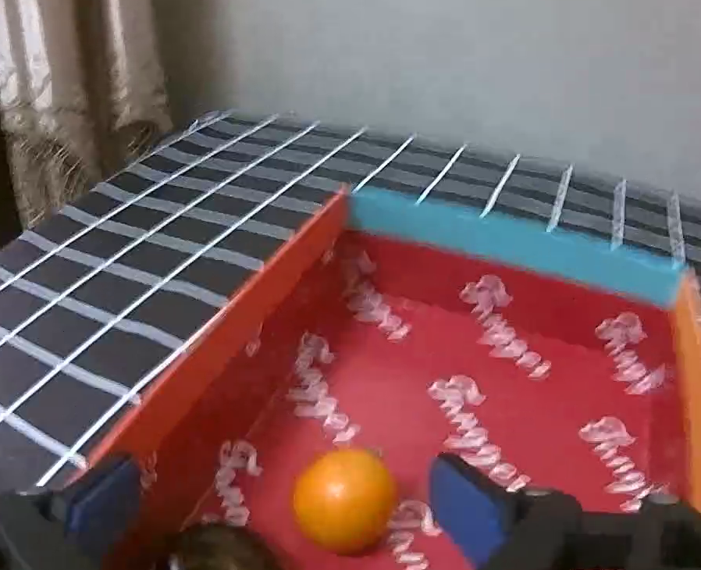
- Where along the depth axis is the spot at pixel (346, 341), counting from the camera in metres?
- 0.273 m
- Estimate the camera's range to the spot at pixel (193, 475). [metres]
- 0.187 m
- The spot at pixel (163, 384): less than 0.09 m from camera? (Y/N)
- N
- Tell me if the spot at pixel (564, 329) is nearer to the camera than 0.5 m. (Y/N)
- Y
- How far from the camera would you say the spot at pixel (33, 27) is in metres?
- 0.462 m
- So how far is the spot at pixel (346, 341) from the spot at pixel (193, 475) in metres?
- 0.108 m
